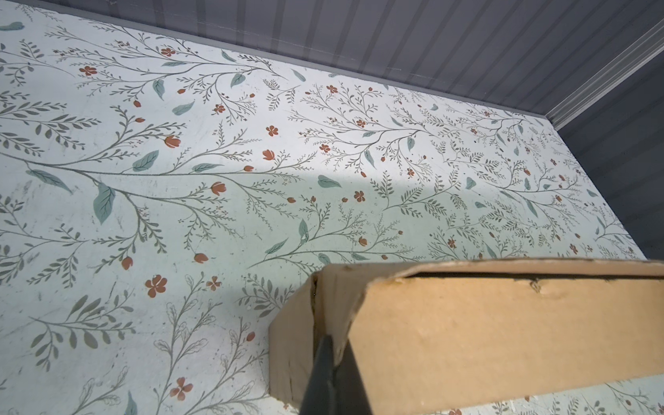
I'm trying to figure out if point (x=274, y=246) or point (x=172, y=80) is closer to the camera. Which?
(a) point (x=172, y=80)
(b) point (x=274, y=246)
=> (b)
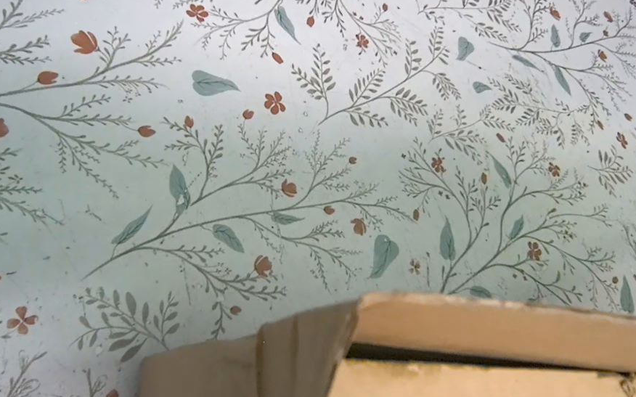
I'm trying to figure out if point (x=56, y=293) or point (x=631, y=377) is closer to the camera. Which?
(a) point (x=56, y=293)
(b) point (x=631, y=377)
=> (b)
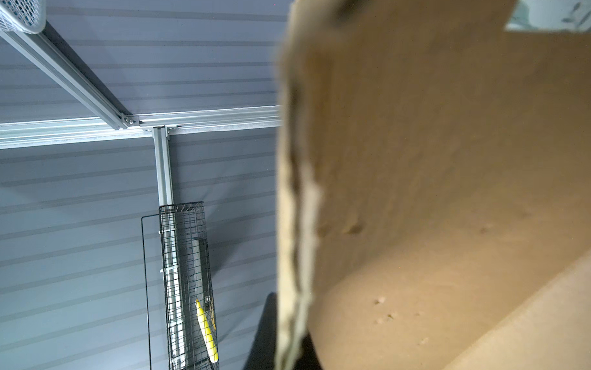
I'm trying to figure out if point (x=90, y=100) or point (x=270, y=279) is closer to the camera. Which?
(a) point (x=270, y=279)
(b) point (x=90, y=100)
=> (b)
